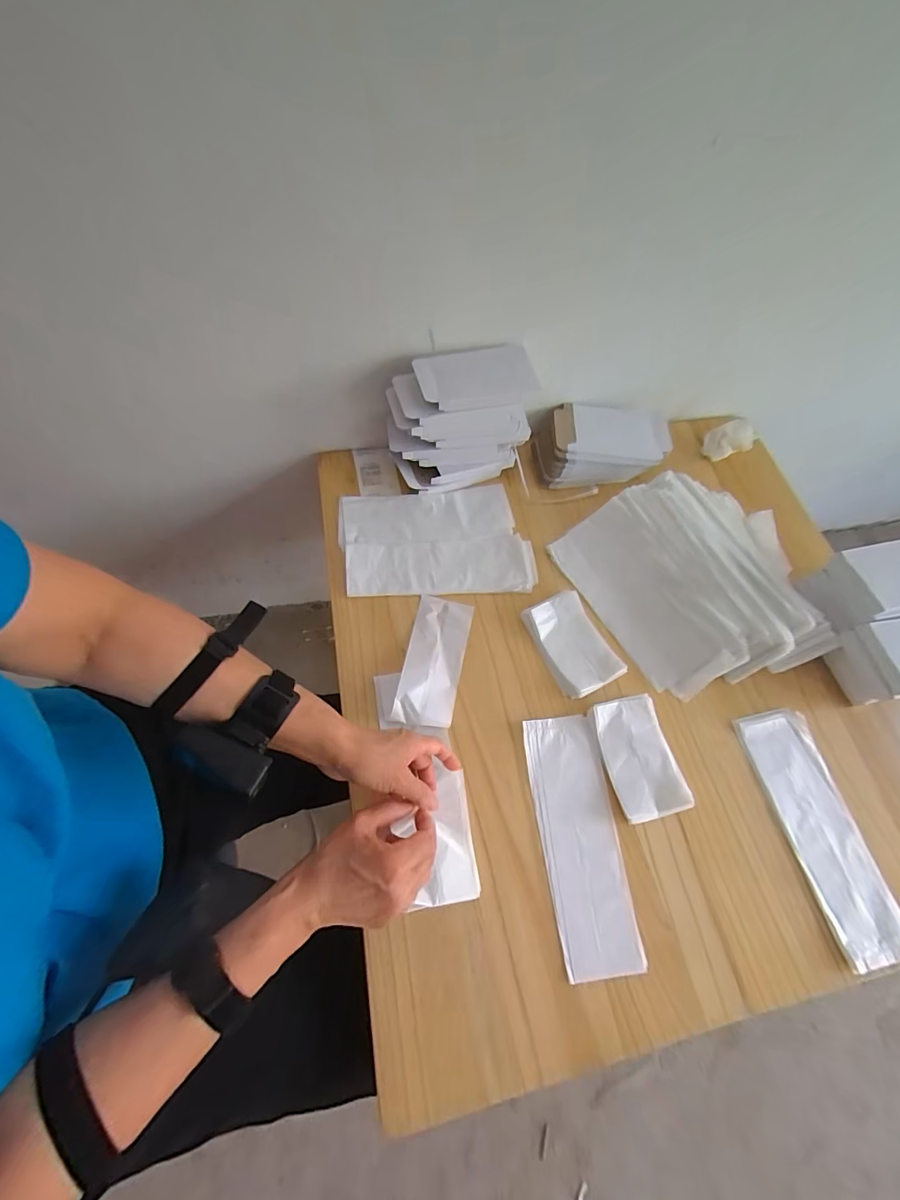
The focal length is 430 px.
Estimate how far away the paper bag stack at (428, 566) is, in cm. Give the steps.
Edges: (345, 570), (534, 562)
Real size ≈ 26.7 cm
Size in pixels = √((534 - 345)² + (570 - 562)²) = 189 px
Depth = focal length × real size / size in pixels = 430 × 26.7 / 189 = 60.7 cm
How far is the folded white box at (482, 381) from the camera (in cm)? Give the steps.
Edges: (416, 382), (535, 372)
Real size ≈ 15.5 cm
Size in pixels = √((535 - 416)² + (382 - 372)²) = 119 px
Depth = focal length × real size / size in pixels = 430 × 15.5 / 119 = 56.0 cm
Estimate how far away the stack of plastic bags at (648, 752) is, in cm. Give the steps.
Edges: (614, 700), (663, 818)
Real size ≈ 15.1 cm
Size in pixels = √((663 - 614)² + (818 - 700)²) = 128 px
Depth = focal length × real size / size in pixels = 430 × 15.1 / 128 = 50.7 cm
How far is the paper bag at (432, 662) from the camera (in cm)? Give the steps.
Edges: (448, 600), (419, 729)
Real size ≈ 16.5 cm
Size in pixels = √((448 - 419)² + (729 - 600)²) = 132 px
Depth = focal length × real size / size in pixels = 430 × 16.5 / 132 = 53.8 cm
